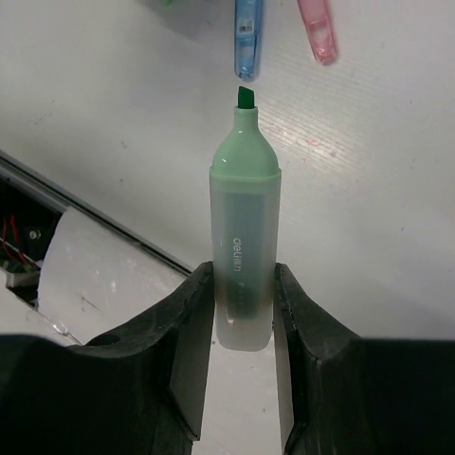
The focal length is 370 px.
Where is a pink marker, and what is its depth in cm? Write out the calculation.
Pixel: (322, 30)
Edges: (307, 33), (332, 28)
Size in the image = √((332 - 307)² + (33 - 28)²) = 25 px
True size ≈ 2.2 cm
Distance = focal length × true size / size in the image = 370 × 2.2 / 25 = 32.6 cm
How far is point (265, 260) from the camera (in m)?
0.134
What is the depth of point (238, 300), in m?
0.139
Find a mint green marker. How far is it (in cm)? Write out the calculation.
Pixel: (245, 170)
Edges: (211, 218), (278, 218)
Size in the image = 278 - 211 = 67 px
True size ≈ 2.3 cm
Distance = focal length × true size / size in the image = 370 × 2.3 / 67 = 12.7 cm
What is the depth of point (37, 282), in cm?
47.6
